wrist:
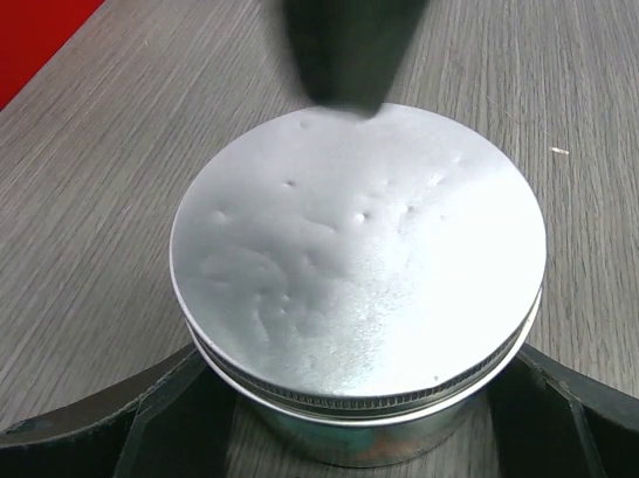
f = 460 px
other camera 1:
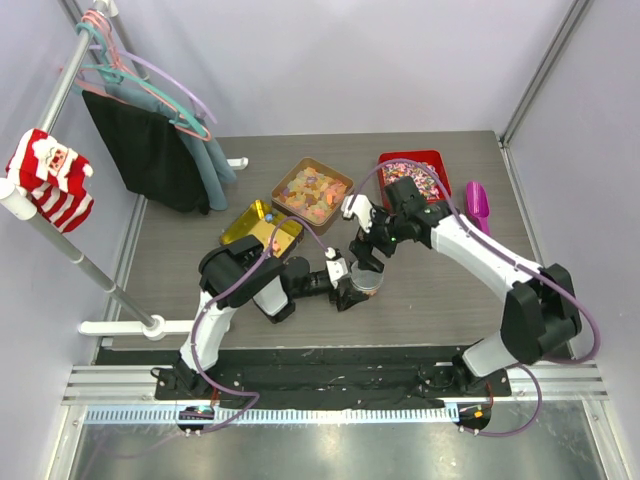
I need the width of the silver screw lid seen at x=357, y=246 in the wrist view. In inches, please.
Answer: 3.0 inches
